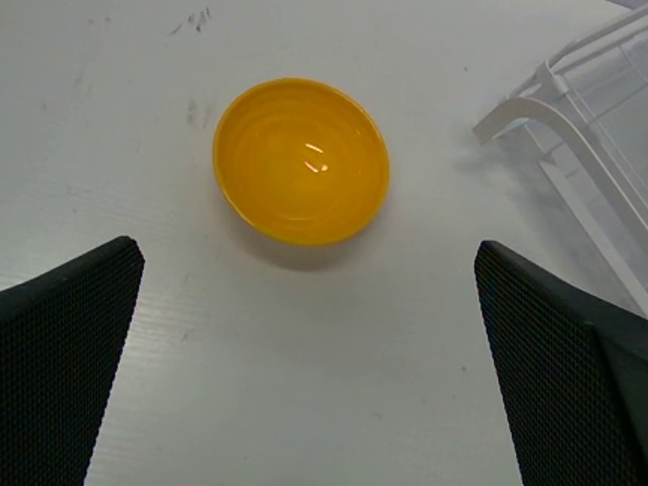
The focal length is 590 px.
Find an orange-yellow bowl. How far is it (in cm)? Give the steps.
Location: (303, 169)
Edges: (214, 161), (388, 161)
Size in pixels = 388 - 214 = 174 px
Actual size ≈ 12.5 cm
Depth = focal length · actual size / size in pixels = 590 · 12.5 / 174 = 42.4 cm
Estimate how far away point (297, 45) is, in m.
0.500
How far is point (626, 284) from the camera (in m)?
0.480
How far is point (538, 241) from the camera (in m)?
0.498
